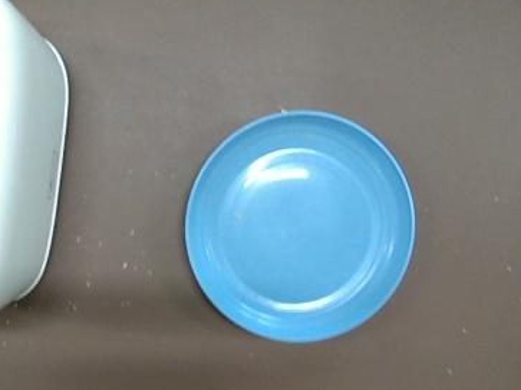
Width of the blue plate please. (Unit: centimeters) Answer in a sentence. The real-world width of the blue plate is close to 19.8 centimetres.
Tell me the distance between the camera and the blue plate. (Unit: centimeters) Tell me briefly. The blue plate sits 49.4 centimetres from the camera.
